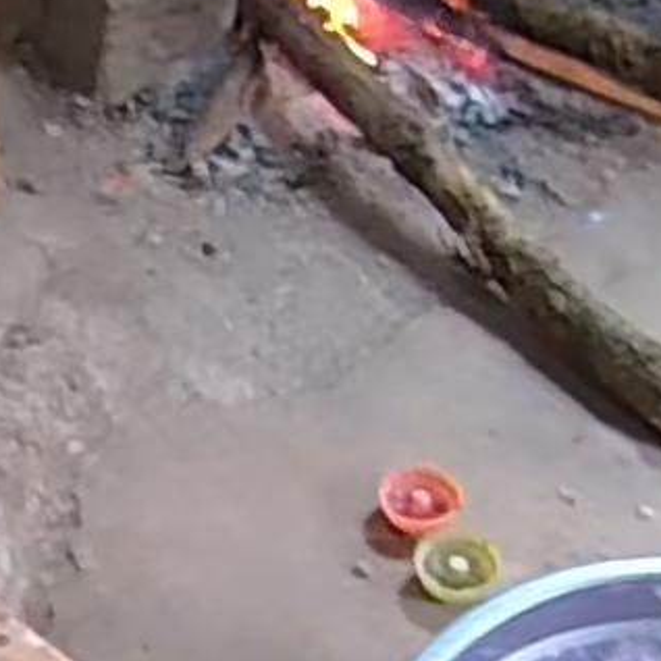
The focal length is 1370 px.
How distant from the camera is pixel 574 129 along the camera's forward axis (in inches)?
63.07

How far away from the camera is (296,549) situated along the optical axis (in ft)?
3.366

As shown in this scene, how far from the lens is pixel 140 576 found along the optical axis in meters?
1.024

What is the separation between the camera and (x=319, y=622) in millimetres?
989

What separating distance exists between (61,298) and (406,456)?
0.378m

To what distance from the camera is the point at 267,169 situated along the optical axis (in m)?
1.504

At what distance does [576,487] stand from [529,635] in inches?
13.54

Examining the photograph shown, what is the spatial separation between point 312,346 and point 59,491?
0.290 metres

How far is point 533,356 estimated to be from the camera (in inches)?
49.88

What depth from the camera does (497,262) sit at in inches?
50.91

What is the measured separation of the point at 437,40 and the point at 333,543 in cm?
82.6

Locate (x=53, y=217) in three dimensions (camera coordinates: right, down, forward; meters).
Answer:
(-0.284, -0.116, 1.421)

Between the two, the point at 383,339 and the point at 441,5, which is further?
the point at 441,5

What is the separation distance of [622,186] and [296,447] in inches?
23.71

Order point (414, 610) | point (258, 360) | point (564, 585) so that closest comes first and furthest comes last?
point (564, 585), point (414, 610), point (258, 360)

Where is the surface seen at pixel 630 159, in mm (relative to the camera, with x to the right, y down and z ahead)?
(348, -198, 1578)

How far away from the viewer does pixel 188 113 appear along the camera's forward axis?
1.579 metres

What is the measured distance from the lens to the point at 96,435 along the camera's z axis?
116.0cm

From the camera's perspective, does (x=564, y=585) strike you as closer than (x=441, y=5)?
Yes

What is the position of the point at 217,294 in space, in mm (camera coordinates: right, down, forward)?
(-110, -35, 1340)

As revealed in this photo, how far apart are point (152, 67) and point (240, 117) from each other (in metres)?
0.125

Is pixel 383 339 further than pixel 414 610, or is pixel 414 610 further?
pixel 383 339

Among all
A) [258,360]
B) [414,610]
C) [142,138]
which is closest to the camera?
[414,610]
